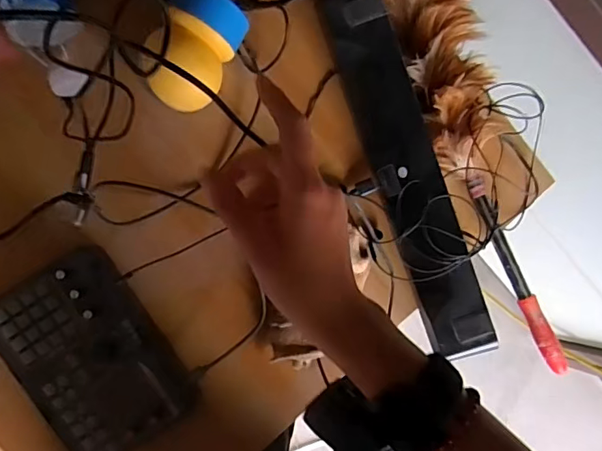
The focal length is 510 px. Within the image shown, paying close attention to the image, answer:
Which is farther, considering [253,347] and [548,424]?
[548,424]

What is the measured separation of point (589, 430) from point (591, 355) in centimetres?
37.5

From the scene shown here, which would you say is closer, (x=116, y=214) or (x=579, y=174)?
(x=116, y=214)

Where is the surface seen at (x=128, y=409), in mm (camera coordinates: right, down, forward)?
(-152, 164, 455)

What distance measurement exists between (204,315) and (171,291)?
4.0 centimetres

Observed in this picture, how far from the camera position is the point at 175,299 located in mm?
501

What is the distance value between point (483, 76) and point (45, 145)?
0.438 m

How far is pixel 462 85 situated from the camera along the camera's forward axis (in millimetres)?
478

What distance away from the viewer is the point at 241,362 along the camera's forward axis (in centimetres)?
51.4

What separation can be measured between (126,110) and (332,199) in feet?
1.005

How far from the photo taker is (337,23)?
0.495 meters

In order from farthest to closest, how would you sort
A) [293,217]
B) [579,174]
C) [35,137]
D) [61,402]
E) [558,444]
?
1. [558,444]
2. [579,174]
3. [35,137]
4. [61,402]
5. [293,217]

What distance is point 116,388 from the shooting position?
18.03 inches

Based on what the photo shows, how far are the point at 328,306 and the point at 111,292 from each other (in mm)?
263

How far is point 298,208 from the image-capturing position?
27.0 cm

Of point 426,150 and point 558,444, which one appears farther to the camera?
point 558,444

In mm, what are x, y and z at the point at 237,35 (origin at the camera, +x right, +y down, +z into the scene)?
(-57, -176, 495)

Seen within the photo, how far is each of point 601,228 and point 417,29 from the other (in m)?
0.535

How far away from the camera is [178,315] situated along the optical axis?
503 millimetres

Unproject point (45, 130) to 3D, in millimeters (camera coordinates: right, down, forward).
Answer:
(-243, -89, 520)

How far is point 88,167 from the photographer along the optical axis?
419mm

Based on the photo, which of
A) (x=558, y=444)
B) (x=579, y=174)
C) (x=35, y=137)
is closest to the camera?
(x=35, y=137)

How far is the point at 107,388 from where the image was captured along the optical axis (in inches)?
18.18
